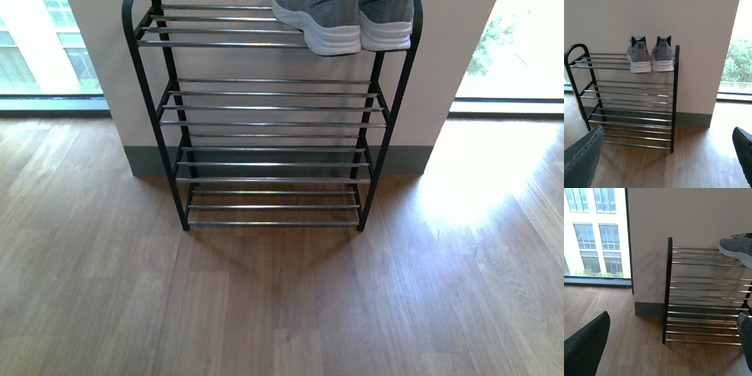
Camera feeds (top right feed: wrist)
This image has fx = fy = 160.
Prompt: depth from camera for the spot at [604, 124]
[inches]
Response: 40.7 in

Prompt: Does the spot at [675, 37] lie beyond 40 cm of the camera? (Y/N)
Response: Y

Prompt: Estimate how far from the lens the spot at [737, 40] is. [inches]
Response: 44.9 in

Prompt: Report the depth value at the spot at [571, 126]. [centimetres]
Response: 109.5 cm

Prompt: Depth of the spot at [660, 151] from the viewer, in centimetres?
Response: 87.6 cm

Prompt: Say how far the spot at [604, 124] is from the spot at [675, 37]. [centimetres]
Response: 72.3 cm

